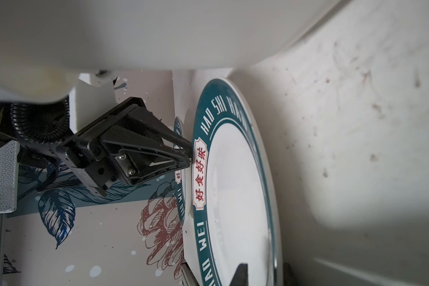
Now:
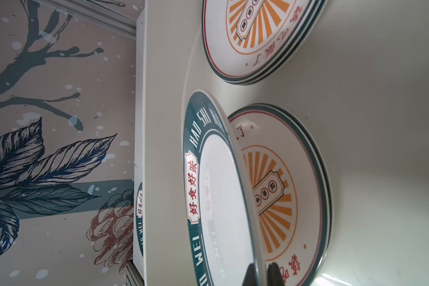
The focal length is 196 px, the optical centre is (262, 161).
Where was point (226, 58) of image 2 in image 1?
out of view
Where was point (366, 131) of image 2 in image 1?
out of view
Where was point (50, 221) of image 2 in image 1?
[102, 210]
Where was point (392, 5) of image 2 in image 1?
out of view
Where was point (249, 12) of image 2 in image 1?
out of view
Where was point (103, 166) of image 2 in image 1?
hidden
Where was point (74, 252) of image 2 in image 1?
[126, 248]
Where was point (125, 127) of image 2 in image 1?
[168, 112]
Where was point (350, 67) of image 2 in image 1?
out of view
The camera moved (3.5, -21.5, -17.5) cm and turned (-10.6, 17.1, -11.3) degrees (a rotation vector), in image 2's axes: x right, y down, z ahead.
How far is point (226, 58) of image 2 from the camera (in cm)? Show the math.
In image 1: out of view, so can't triangulate
Depth ≈ 22.4 cm
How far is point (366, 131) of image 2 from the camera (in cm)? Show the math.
In image 1: out of view, so can't triangulate
Depth ≈ 13.7 cm
